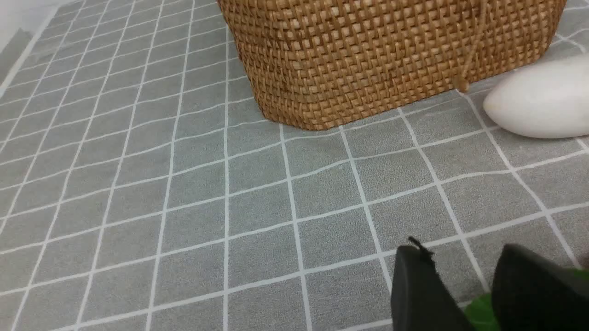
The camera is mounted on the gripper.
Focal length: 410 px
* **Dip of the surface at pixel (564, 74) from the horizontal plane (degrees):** 8
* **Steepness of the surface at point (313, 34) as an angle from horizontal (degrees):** 86
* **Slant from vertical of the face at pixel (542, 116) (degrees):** 1
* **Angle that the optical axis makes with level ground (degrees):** 44
